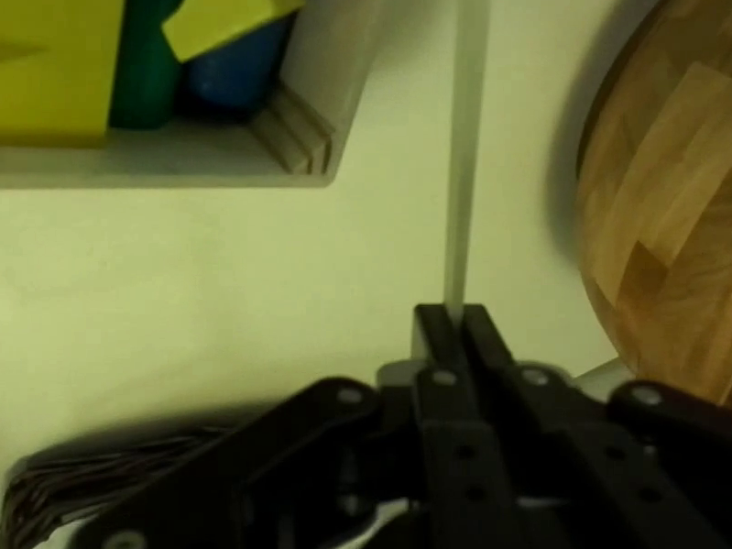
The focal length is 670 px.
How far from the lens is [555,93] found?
340 mm

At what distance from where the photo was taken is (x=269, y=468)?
98 millimetres

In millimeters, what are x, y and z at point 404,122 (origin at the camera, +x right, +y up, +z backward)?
(17, 67, -297)

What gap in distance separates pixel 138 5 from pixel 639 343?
0.816 feet

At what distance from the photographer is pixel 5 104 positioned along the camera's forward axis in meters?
0.153

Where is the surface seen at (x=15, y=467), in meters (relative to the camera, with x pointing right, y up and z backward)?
(-0.161, -0.089, -0.297)

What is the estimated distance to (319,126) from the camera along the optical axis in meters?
0.193

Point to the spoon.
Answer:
[465, 159]

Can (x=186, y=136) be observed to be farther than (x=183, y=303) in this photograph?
No

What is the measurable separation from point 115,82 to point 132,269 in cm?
10.9

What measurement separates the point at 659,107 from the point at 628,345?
0.108 metres

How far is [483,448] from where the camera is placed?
0.099 meters

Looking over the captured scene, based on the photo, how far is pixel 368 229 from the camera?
0.329 metres

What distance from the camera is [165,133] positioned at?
0.633ft

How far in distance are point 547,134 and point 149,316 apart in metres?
0.221

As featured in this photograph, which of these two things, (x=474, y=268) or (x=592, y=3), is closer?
(x=592, y=3)

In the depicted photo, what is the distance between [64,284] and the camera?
0.831 feet

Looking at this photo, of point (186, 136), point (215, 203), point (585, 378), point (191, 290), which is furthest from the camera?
point (585, 378)
